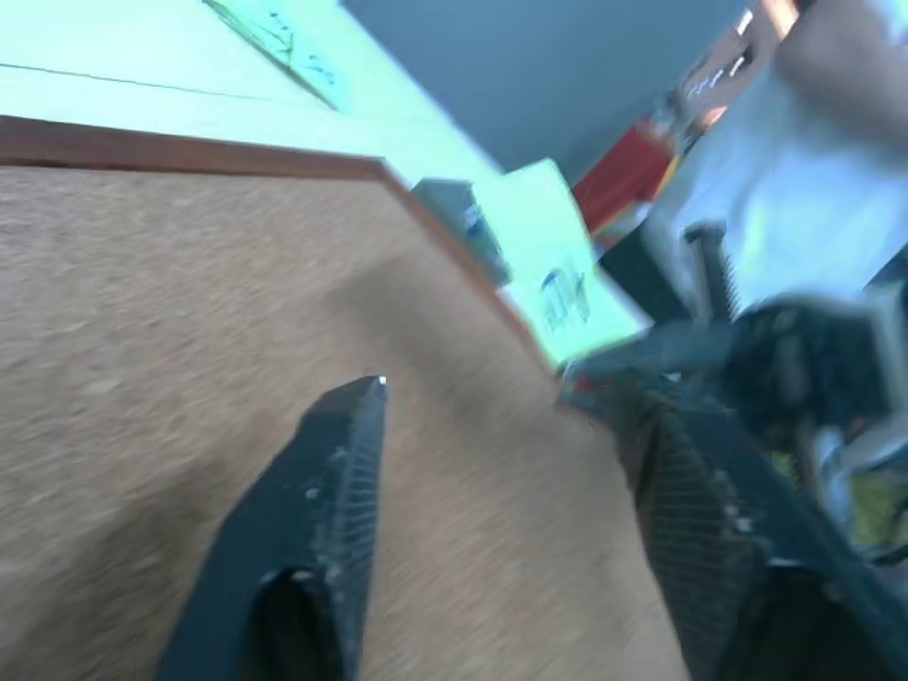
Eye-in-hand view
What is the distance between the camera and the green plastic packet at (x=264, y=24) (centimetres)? 39.2cm
